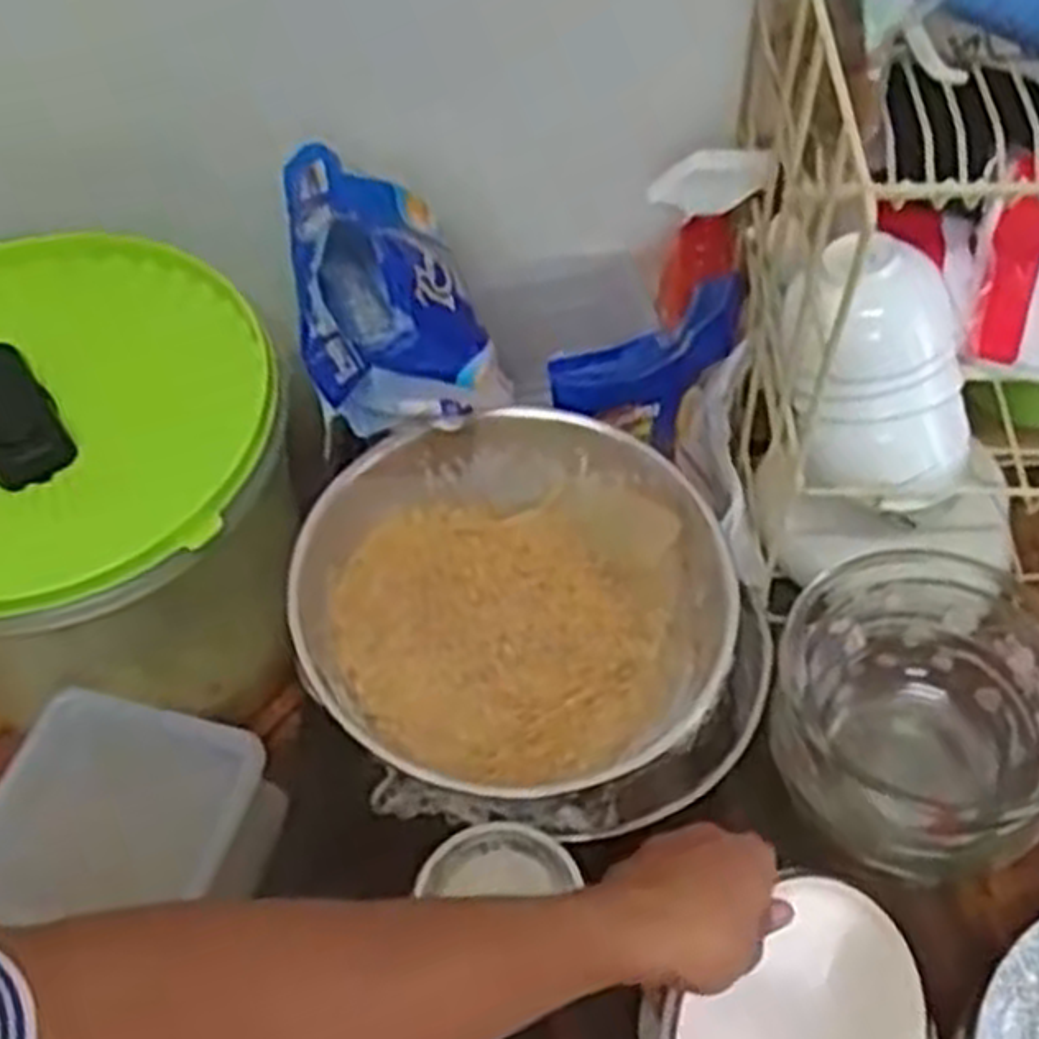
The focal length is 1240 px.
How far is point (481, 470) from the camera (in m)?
0.692
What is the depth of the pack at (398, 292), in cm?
75.6
